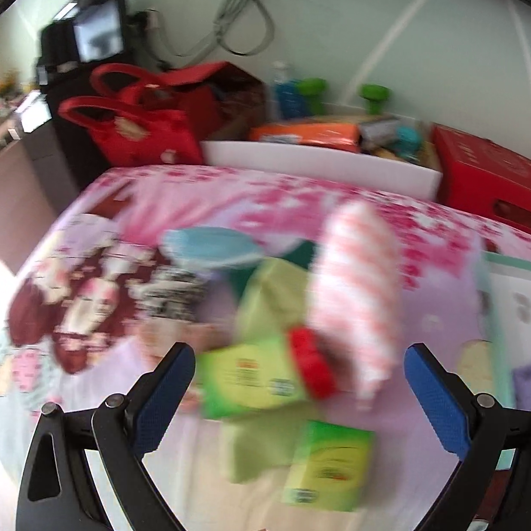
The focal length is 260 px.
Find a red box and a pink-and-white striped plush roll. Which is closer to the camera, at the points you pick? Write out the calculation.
Red box: pixel (488, 181), depth ~ 36.6 cm
Pink-and-white striped plush roll: pixel (355, 285), depth ~ 16.3 cm
Compare the depths: 16.3 < 36.6
Closer to the camera: pink-and-white striped plush roll
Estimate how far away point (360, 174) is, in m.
0.391
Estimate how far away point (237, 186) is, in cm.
37.9
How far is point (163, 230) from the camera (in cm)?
31.9
